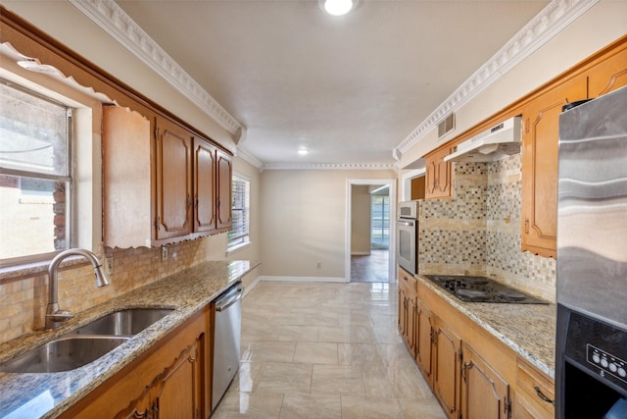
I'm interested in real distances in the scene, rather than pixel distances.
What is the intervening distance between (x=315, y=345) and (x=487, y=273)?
1981 mm

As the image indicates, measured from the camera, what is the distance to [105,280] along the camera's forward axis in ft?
4.56

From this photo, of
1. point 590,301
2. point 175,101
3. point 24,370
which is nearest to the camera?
point 590,301

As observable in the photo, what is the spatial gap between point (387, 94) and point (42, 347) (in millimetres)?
2738

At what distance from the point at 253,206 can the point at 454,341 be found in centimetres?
438

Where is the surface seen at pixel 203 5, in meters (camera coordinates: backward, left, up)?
(-1.37, 0.55, 1.02)

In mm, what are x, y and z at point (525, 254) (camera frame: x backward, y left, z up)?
(-2100, -1629, -346)

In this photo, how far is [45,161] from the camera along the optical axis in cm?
154

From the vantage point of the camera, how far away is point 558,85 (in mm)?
1431

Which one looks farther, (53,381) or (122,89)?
(122,89)

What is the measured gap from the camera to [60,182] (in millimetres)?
1611

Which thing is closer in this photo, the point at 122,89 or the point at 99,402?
the point at 99,402

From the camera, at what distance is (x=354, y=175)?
234 inches

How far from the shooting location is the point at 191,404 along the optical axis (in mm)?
1765

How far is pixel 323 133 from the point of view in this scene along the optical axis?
3.62 metres

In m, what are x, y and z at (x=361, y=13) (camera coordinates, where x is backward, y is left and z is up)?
(-1.41, -0.25, 1.01)

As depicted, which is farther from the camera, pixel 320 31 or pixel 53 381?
pixel 320 31

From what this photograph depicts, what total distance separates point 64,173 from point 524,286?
3.25 m

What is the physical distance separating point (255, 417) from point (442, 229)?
2.24m

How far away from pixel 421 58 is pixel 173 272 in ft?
8.84

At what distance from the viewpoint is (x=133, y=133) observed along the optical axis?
1760 mm

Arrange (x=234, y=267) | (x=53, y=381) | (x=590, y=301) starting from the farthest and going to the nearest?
(x=234, y=267)
(x=53, y=381)
(x=590, y=301)

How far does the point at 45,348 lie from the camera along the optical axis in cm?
123
